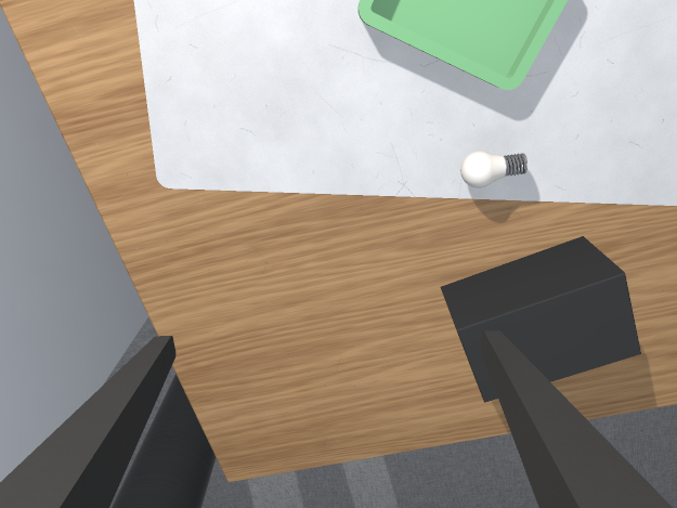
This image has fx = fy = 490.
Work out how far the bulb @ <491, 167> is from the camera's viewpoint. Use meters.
0.309 m.
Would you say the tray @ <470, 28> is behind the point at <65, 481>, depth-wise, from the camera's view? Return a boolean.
True
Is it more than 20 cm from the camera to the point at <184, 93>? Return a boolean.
True
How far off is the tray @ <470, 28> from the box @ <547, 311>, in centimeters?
18.1 cm.
